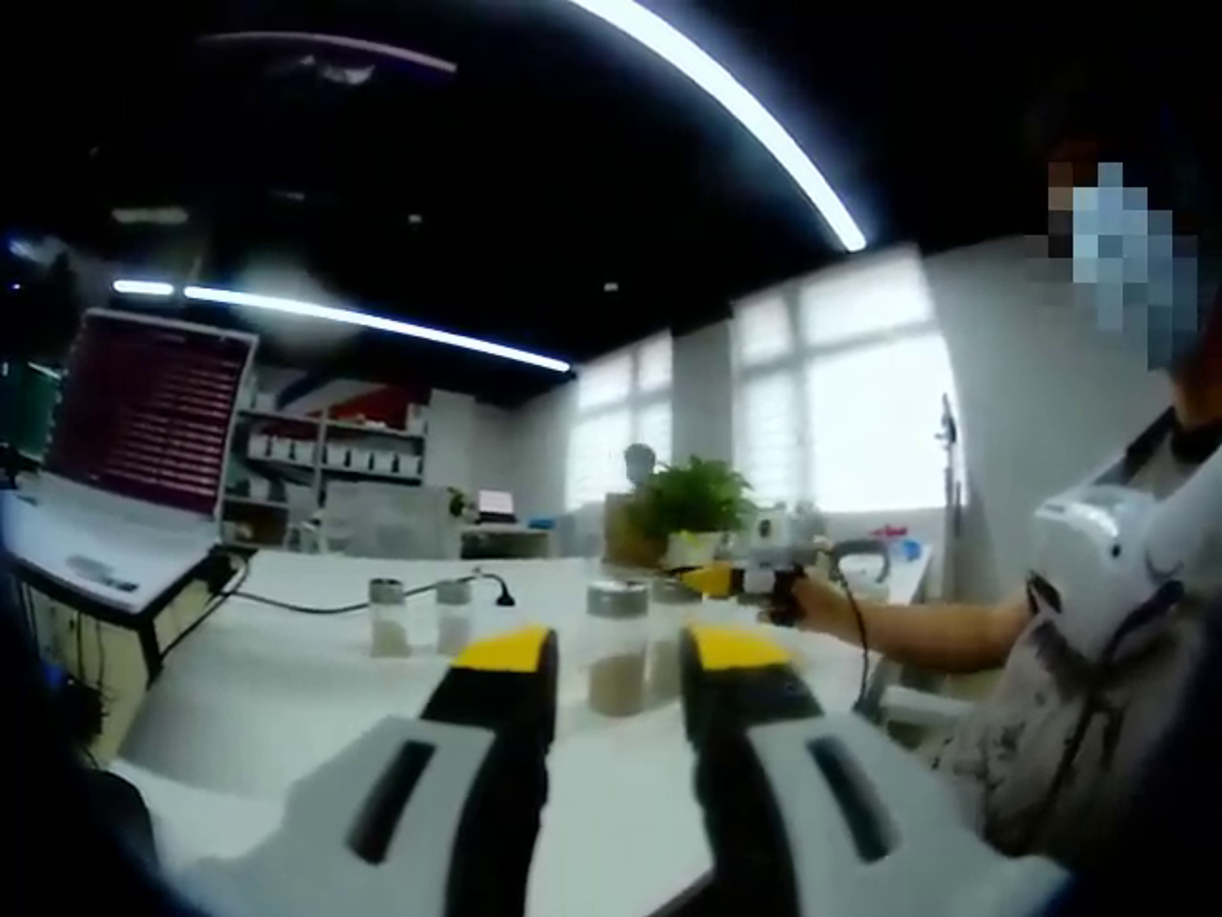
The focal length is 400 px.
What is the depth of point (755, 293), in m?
2.998
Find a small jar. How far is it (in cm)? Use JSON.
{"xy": [617, 606], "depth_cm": 32.5}
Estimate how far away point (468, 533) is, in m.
3.027
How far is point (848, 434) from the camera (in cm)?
232.6
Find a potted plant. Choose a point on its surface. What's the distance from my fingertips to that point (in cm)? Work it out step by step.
Where the fingertips would meet: pixel (613, 607), depth ≈ 12.4 cm
Potted plant: pixel (690, 505), depth ≈ 118.9 cm
Ahead = object depth - fingertip depth = 118.9 - 12.4 = 106.5 cm
Right of the fingertips ≈ 21.0 cm
Down from the fingertips ≈ 10.6 cm
Distance = √(ahead² + right² + down²) = √(106.5² + 21.0² + 10.6²) = 109.1 cm
